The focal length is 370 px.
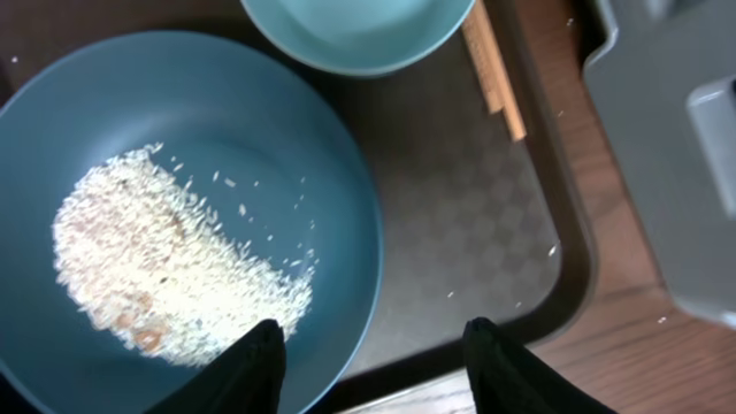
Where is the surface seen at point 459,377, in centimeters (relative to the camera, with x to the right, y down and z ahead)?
(5.4, 10.4, 22.7)

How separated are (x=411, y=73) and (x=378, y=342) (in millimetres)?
161

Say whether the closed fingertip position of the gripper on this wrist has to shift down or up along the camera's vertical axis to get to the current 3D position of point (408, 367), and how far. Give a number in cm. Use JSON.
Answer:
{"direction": "down", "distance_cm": 6.2}

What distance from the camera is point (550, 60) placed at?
21.9 centimetres

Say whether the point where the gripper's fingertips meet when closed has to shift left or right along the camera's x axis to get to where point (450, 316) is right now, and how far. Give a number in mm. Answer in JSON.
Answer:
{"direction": "right", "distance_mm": 49}

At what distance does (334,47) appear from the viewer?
0.212m

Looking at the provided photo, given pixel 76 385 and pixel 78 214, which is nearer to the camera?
pixel 76 385

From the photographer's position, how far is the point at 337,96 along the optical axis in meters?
0.219

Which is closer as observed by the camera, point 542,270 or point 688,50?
point 688,50

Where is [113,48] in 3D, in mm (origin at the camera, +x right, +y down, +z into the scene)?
(-120, -74, 173)

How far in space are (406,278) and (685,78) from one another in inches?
6.46

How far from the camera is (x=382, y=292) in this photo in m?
0.223

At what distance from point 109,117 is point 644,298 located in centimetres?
32.6

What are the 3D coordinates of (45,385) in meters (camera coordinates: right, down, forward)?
(-0.159, 0.087, 0.180)

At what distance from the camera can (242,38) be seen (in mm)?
218

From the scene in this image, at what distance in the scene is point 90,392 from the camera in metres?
0.189

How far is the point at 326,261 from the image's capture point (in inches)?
8.57

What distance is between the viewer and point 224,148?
216 millimetres

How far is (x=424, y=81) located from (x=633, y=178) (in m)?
0.133

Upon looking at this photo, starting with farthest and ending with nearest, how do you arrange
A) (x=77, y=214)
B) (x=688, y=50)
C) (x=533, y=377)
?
1. (x=77, y=214)
2. (x=688, y=50)
3. (x=533, y=377)

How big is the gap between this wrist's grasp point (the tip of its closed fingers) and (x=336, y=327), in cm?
10.9

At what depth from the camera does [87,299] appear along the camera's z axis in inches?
8.34

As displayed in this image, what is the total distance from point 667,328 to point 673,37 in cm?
17.0

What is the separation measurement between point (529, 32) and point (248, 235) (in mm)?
203

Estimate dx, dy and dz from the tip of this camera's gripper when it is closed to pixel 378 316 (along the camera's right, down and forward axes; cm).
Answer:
(0.6, 3.2, 12.9)

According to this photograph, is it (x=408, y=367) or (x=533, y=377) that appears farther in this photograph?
(x=408, y=367)

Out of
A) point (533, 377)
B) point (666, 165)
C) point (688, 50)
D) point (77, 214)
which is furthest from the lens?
point (77, 214)
